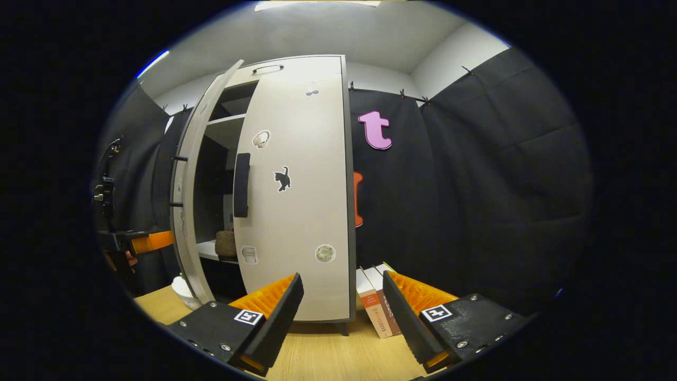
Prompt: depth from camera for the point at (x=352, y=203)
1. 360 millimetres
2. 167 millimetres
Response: 1

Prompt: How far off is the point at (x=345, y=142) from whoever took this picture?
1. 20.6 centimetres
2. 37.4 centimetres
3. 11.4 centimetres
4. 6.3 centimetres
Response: 2

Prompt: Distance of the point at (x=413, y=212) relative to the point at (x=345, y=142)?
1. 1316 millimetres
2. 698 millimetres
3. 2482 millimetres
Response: 2

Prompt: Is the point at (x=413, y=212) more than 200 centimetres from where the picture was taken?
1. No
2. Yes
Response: 1

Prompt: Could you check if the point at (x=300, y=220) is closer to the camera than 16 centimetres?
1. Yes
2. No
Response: 2

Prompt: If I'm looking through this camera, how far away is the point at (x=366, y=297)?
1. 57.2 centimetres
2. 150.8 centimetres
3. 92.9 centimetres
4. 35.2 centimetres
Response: 4

